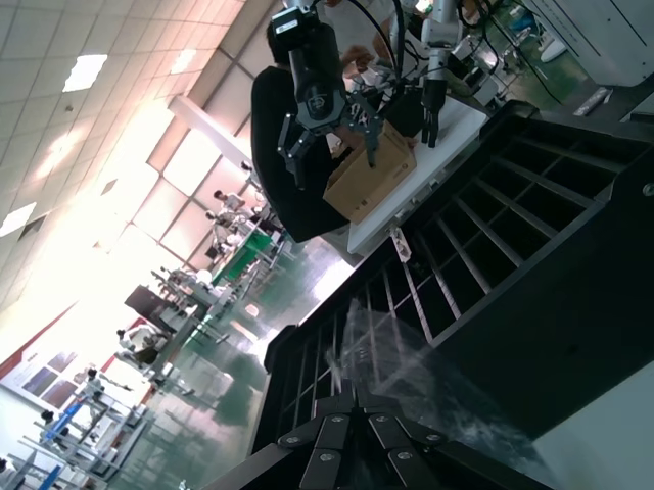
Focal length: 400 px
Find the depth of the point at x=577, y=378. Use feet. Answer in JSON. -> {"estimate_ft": 1.2}
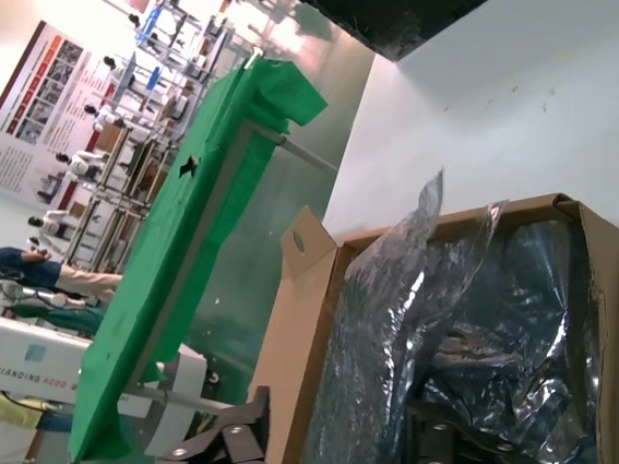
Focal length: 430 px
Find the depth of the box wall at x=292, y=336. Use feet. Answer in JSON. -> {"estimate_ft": 1.4}
